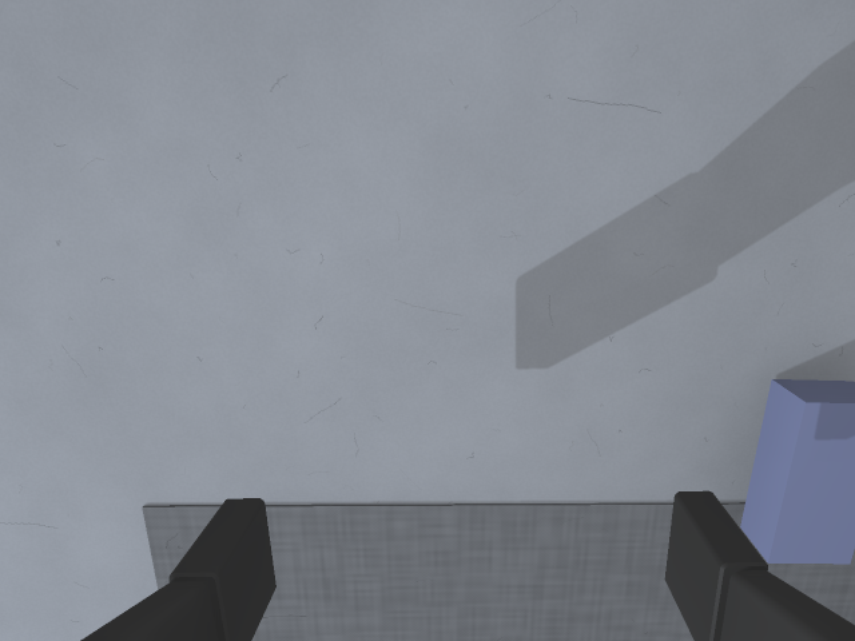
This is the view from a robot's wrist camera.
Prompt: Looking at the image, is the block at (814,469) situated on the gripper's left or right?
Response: Right.

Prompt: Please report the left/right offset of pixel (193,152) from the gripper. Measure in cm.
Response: 7.2 cm left.

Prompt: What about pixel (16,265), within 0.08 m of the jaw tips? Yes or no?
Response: No.

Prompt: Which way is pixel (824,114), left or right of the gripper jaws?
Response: Right.

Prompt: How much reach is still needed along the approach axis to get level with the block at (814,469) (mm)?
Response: 25 mm.

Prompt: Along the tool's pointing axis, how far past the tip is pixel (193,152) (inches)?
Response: 1.6 in.

